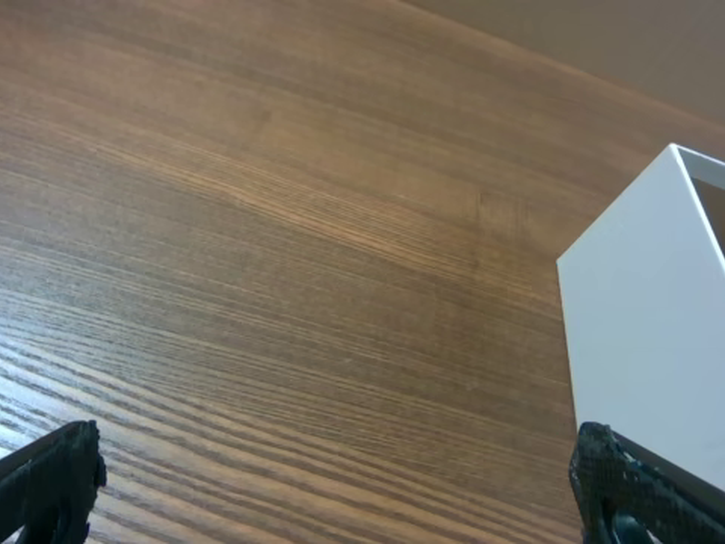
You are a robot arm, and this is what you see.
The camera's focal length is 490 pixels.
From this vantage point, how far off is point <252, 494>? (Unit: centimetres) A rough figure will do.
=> Roughly 20 cm from the viewpoint.
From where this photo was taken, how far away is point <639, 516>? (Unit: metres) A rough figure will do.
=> Close to 0.08 m.
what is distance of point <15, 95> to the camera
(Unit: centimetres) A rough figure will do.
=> About 29 cm from the camera.
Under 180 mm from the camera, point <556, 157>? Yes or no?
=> no
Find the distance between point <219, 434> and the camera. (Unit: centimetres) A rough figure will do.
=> 21 cm.
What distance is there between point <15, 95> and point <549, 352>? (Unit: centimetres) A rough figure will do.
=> It's about 36 cm.
